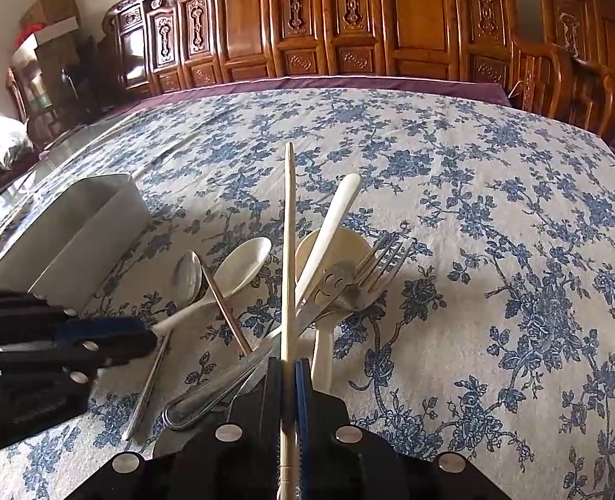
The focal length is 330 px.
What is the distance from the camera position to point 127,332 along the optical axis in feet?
0.53

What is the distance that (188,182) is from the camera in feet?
1.21

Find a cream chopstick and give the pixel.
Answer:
(288, 248)

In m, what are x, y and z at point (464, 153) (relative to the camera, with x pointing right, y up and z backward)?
(0.183, 0.116, -0.344)

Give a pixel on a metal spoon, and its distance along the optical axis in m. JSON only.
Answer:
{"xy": [189, 275], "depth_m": 0.249}

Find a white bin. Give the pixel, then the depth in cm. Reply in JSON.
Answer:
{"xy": [76, 237], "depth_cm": 22.6}

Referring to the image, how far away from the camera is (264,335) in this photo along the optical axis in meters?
0.20

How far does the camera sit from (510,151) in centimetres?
34.7

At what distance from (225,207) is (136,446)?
22.6 cm

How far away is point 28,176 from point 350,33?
115.6 cm

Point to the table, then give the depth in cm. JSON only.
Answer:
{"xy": [504, 248], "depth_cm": 22.9}

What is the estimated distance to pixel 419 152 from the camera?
351mm

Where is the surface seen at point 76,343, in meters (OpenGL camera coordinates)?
(-0.112, -0.043, -0.127)

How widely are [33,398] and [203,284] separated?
16.0cm

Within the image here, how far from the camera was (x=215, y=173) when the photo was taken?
1.227 ft

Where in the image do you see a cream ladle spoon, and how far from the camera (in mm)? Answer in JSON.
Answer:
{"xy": [333, 253], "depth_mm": 204}

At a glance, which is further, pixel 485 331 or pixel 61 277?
pixel 61 277

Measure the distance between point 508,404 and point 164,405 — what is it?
20.1 centimetres

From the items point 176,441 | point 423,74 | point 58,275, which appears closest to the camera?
point 176,441

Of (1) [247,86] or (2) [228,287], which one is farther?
(1) [247,86]

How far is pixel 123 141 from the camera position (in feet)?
1.88

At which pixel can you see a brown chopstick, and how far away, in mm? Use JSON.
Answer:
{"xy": [228, 312], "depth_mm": 213}

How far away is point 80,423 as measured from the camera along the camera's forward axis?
15.9 centimetres
